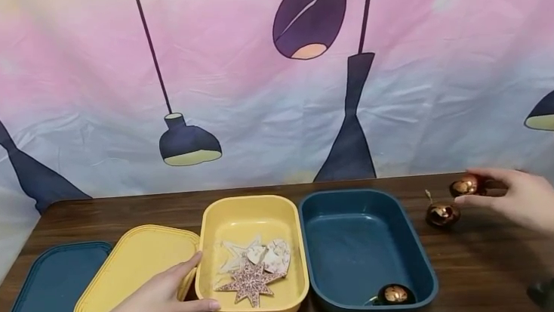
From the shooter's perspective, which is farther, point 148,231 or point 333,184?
point 333,184

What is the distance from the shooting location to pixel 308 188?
30.21 inches

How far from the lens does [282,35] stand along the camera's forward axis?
1.708 feet

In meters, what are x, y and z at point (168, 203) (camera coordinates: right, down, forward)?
(-0.234, 0.114, 0.738)

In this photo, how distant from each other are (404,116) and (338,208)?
203mm

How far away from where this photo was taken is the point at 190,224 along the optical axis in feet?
2.199

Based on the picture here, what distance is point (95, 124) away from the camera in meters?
0.606

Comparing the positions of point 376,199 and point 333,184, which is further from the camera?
point 333,184

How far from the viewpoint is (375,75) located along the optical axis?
610mm

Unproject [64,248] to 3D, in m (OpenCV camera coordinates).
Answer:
(-0.405, 0.193, 0.605)

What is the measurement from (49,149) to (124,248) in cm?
25.6

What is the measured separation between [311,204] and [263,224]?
0.098 meters

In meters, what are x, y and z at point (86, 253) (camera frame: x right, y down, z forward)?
(-0.351, 0.198, 0.594)

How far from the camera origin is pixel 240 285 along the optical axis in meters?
0.546

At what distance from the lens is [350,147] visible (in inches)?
27.66

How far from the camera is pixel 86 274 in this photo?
21.71 inches

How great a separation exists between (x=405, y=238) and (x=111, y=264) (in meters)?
0.491

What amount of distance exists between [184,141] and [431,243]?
466 millimetres

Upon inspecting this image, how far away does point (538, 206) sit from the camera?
50.2 centimetres

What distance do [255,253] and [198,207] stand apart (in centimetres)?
19.5
